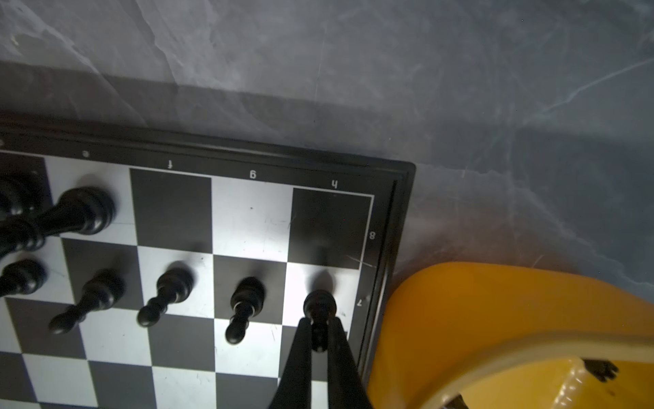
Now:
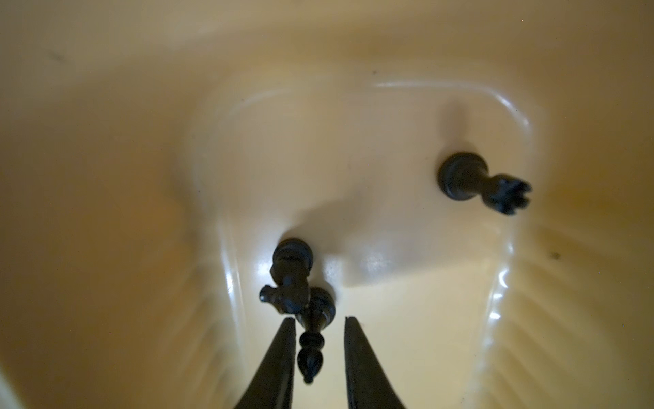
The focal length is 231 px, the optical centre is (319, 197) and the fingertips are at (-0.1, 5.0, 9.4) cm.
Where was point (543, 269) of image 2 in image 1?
[603, 399]
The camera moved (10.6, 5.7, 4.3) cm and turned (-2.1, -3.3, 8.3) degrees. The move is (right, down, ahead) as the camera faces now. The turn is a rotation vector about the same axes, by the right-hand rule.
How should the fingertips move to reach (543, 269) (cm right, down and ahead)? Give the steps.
In image 1: (603, 399)
Lens distortion: small
Corrected for the turn = (603, 399) rotated by (2.1, 3.3, -8.3) degrees = (658, 354)
Disparity in x = 658 − 543 = 115 px
Pixels from centre = 658 − 319 = 339 px
Depth = (focal length × move right − pixels from centre × move ahead) ÷ disparity = (231 × 10.6 − 339 × 4.3) ÷ 115 = (2448.6 − 1457.7) ÷ 115 = 990.9 ÷ 115 = 8.6 cm
Right of the camera ≈ 8.4 cm
Down from the camera ≈ 2.5 cm
From the fingertips = (right, down, depth) − fingertips = (8.4, 2.5, 8.6) − (-0.1, 5.0, 9.4) = (8.5, -2.5, -0.8) cm
Between the fingers? no
